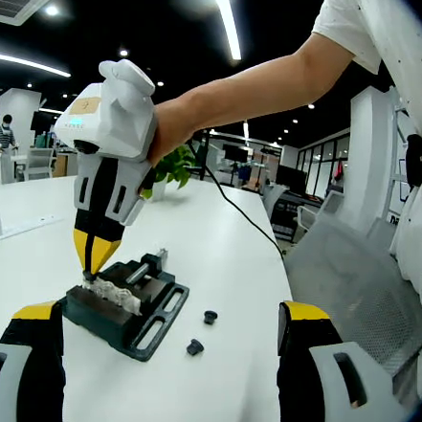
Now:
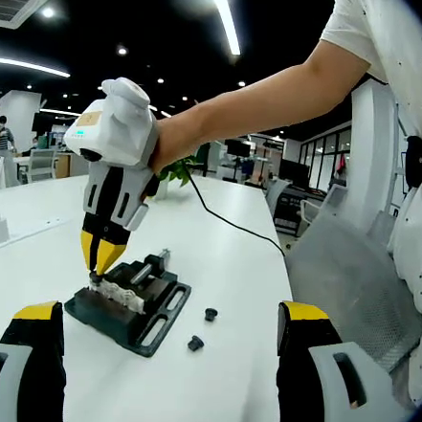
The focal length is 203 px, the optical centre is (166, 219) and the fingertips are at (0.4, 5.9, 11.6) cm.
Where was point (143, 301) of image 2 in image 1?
[139, 302]
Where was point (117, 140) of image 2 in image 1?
[118, 130]
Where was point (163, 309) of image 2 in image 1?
[160, 311]
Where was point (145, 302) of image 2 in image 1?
[142, 303]
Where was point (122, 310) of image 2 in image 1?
[116, 310]
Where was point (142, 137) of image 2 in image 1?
[144, 126]
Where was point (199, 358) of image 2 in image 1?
[198, 363]
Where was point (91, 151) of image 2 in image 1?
[87, 143]
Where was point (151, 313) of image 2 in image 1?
[148, 315]
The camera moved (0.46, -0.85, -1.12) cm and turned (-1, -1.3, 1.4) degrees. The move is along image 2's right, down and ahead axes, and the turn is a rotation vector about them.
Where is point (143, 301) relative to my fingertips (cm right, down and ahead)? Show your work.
Match in image 1: (139, 302)
Lens distortion: small
With the camera's turn undone = (139, 302) rotated by (1, 1.3, -1.4) degrees = (146, 298)
Shift in x = 146 − 143 = 3 px, too small to triangulate
Estimated depth ≈ 21.8 cm
Right of the camera ≈ -2.7 cm
Down from the camera ≈ 9.5 cm
From the fingertips = (right, down, depth) − fingertips = (-2.7, 9.5, 21.8) − (0.4, 5.9, 11.6) = (-3.1, 3.6, 10.2) cm
If I closed now, would that point be between the fingertips? no
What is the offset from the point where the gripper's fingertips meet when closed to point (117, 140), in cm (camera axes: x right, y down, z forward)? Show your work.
Match in image 1: (118, 130)
Lens distortion: too large to triangulate
Estimated depth ≈ 14.8 cm
Right of the camera ≈ -3.9 cm
Down from the camera ≈ -6.3 cm
From the fingertips = (right, down, depth) − fingertips = (-3.9, -6.3, 14.8) − (0.4, 5.9, 11.6) = (-4.3, -12.2, 3.2) cm
If I closed now, would that point be between the fingertips? no
